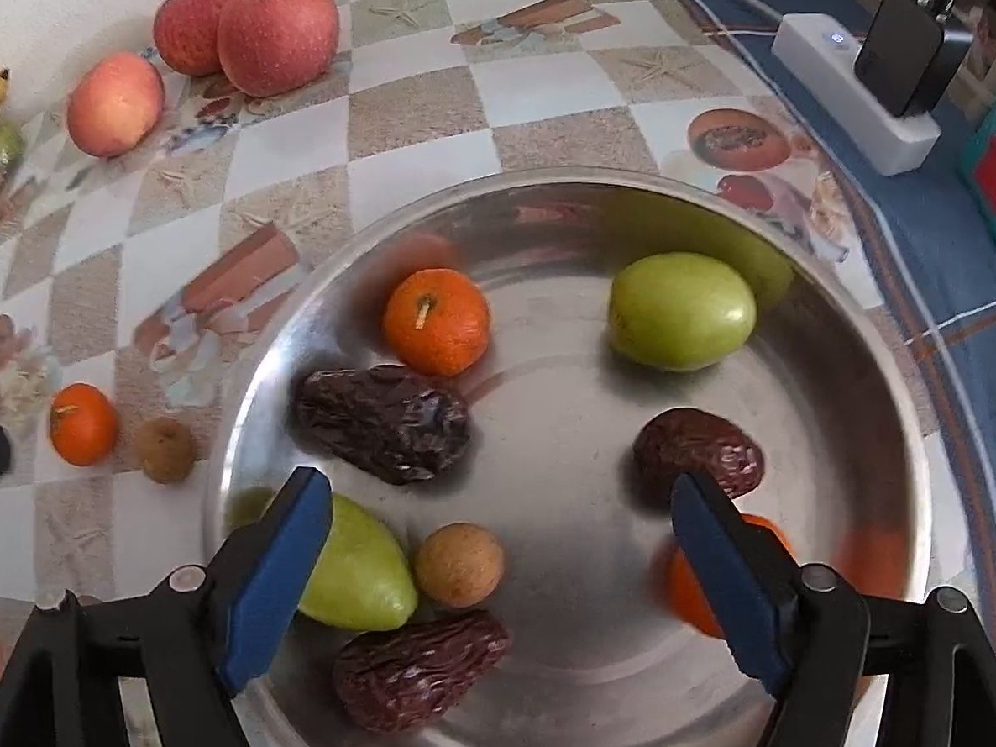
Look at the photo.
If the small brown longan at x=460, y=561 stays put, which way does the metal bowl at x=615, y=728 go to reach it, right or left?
Left.
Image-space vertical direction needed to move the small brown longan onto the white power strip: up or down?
Up.
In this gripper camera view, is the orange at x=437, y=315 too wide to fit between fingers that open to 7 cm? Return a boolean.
False
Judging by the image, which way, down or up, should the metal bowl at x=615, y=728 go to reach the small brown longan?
Up.
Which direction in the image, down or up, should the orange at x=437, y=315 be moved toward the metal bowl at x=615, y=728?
Down.
